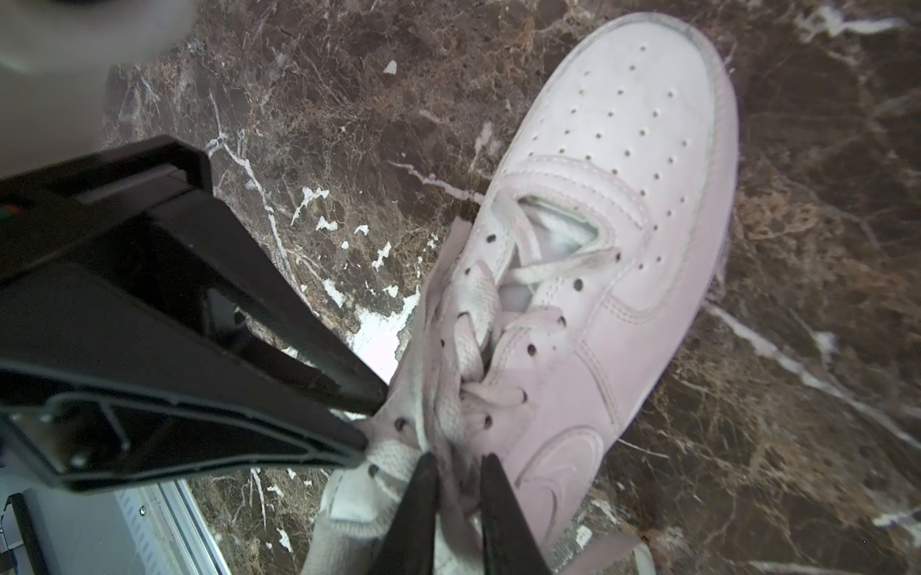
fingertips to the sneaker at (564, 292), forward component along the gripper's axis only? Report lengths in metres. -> Close to 0.032 m.
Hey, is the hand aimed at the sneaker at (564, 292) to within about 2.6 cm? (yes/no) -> No.
